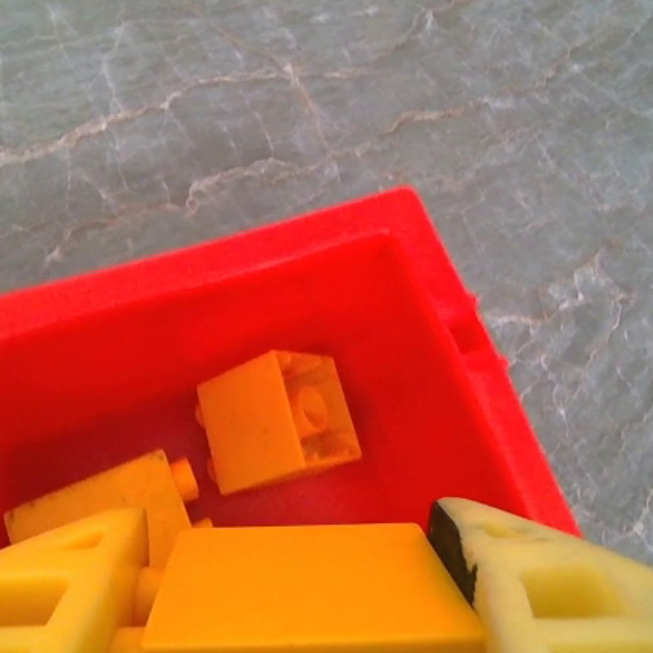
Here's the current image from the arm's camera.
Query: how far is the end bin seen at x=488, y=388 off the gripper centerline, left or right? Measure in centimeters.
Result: 3.5 cm to the right
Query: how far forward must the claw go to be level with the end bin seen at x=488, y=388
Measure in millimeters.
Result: Around 30 mm
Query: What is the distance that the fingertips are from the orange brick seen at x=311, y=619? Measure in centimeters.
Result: Around 3.3 cm
